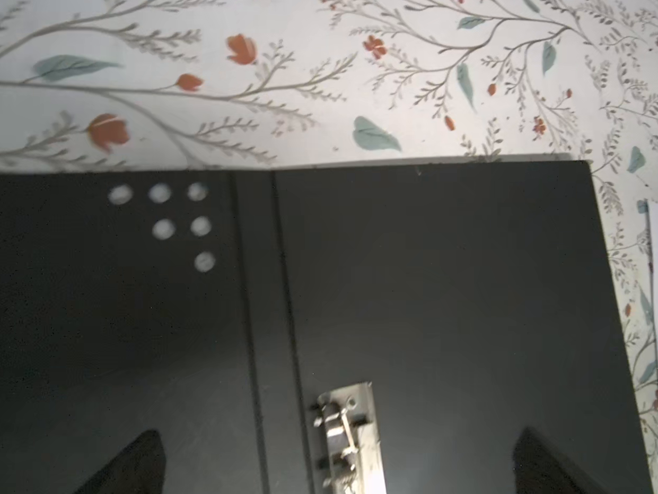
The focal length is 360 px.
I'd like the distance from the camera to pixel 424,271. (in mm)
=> The estimated depth of pixel 424,271 from the camera is 202 mm.
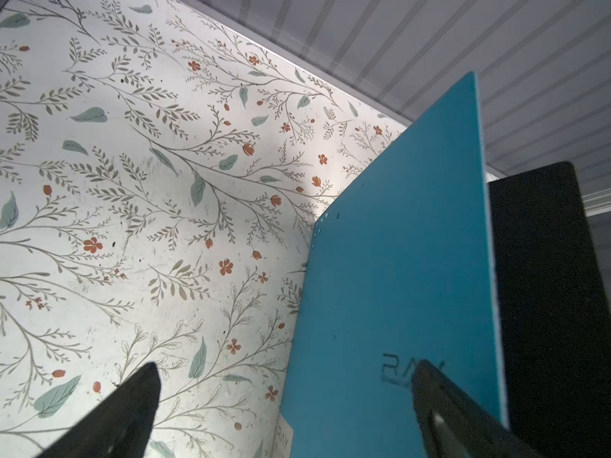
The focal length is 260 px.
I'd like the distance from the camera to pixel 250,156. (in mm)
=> The estimated depth of pixel 250,156 from the camera is 339 mm.
